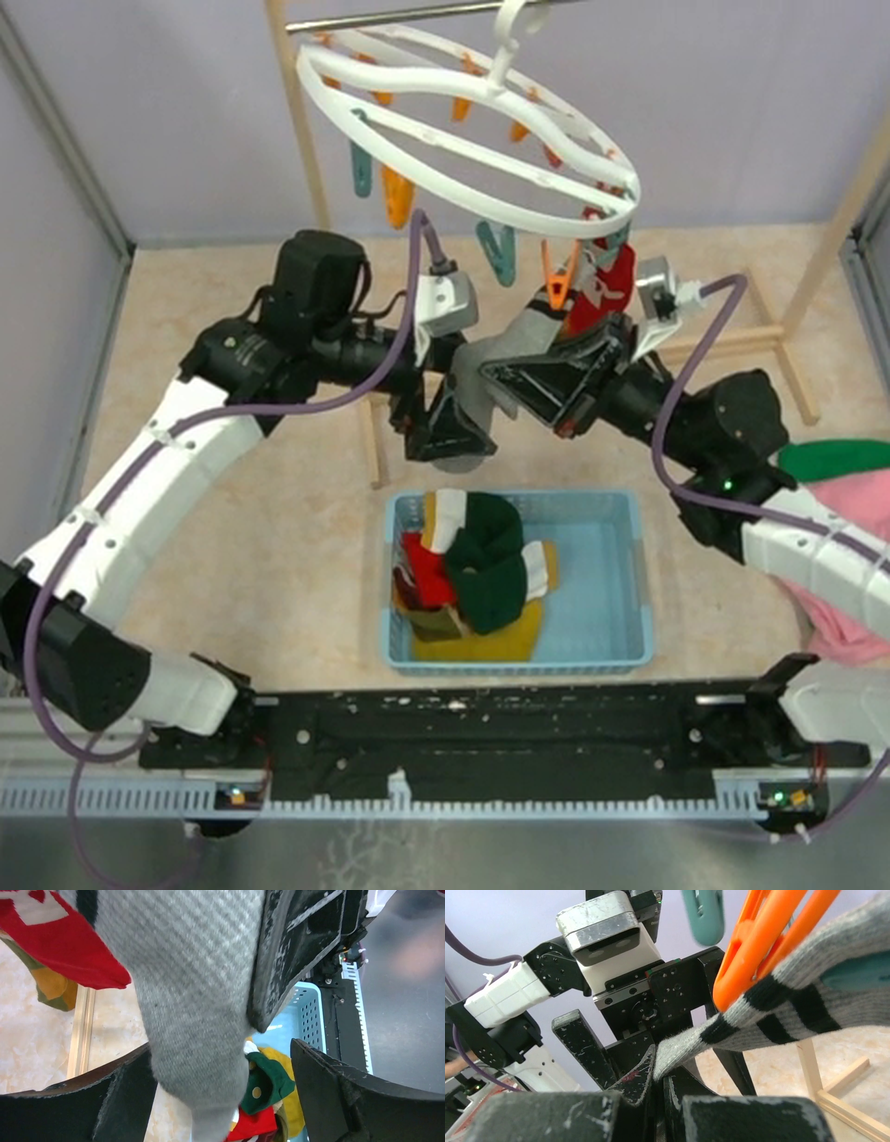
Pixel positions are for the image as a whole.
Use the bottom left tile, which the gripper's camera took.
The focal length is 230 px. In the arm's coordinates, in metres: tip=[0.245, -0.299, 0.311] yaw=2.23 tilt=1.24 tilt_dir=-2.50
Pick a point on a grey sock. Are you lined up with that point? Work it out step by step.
Grey sock: pixel (200, 995)
Where the gripper would land, going straight down: (226, 1045)
Error right in the picture ≈ -0.013 m
Error up in the picture ≈ -0.004 m
Picture right, in the arm's axes = (cos(yaw), sin(yaw)) = (cos(2.23), sin(2.23)) = (-0.612, 0.790)
Picture up, in the arm's axes = (-sin(yaw), cos(yaw)) = (-0.790, -0.612)
Move = error right * picture right + error up * picture up = -0.013 * (-0.612, 0.790) + (-0.004) * (-0.790, -0.612) = (0.011, -0.008) m
Goal = tip + move = (0.245, -0.299) + (0.011, -0.008) = (0.256, -0.307) m
Distance to move = sqrt(0.011^2 + (-0.008)^2) = 0.014 m
Lined up (within 0.02 m)? 0.014 < 0.02, so yes
